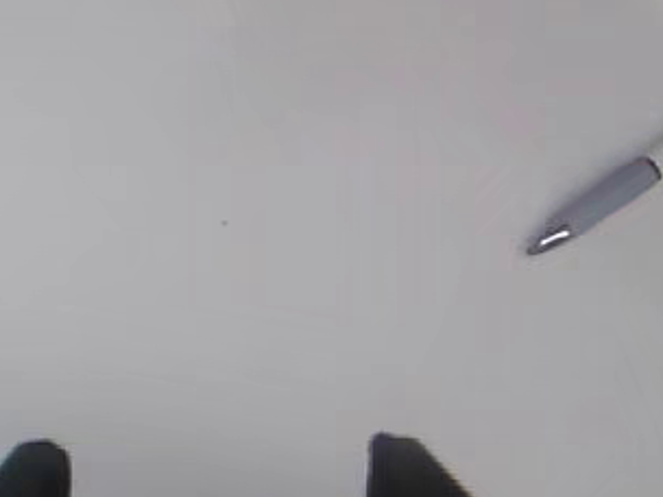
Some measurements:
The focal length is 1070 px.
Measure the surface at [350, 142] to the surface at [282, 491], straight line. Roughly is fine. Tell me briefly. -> About 13 cm, straight-line.
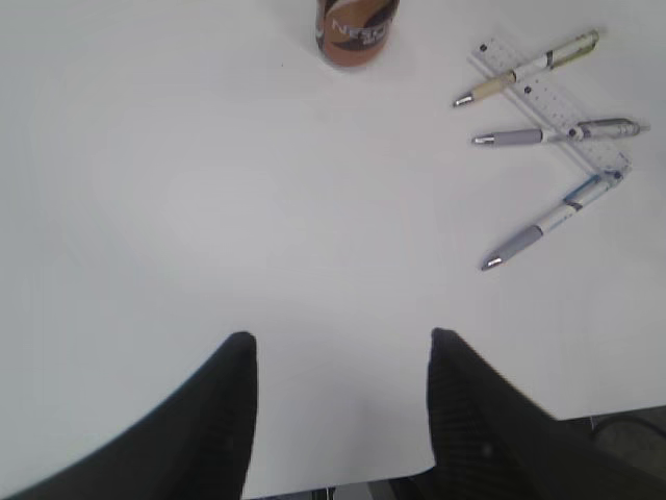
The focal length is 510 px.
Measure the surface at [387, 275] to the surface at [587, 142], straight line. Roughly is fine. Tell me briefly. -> About 20 cm, straight-line.
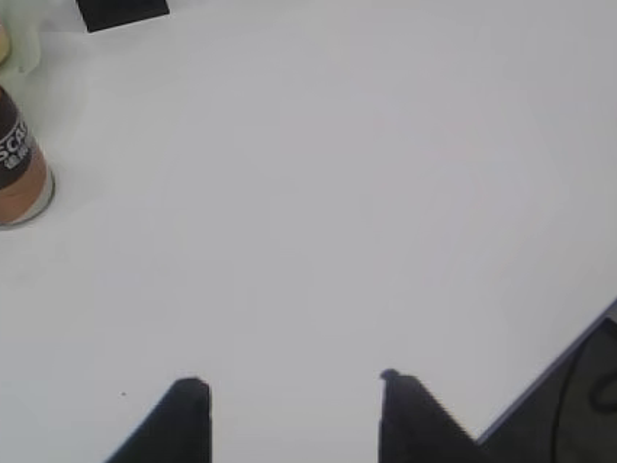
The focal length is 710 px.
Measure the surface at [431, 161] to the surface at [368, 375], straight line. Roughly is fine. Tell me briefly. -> About 16 cm, straight-line.
